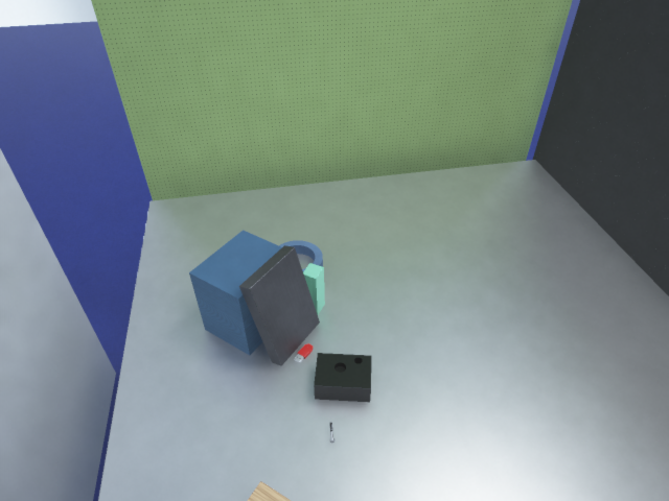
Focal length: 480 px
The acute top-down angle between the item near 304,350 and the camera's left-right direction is 55 deg.
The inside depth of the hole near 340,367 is 10 millimeters.
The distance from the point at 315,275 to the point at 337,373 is 173 millimeters.
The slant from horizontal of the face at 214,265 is 0 deg.
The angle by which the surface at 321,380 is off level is 1 deg.
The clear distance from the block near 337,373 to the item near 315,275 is 111 millimeters.
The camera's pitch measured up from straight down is 49 deg.
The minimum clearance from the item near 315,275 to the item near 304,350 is 69 millimeters.
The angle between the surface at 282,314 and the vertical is 16 deg.
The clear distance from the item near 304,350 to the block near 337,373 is 26 millimeters.
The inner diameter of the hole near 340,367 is 18 millimeters.
